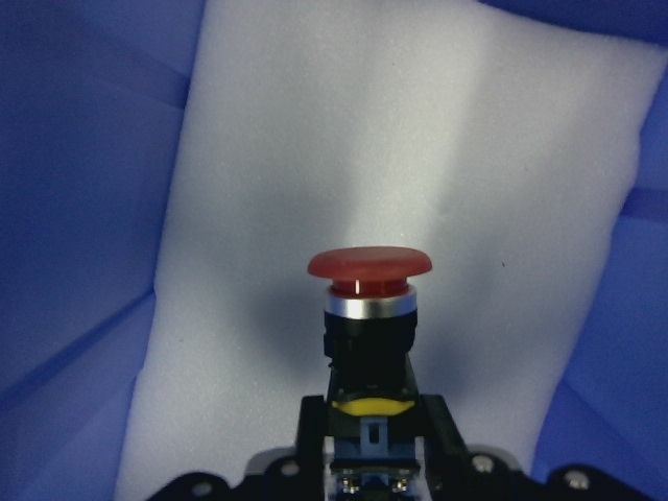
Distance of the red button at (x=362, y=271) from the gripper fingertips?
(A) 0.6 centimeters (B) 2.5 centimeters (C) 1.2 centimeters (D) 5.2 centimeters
(D)
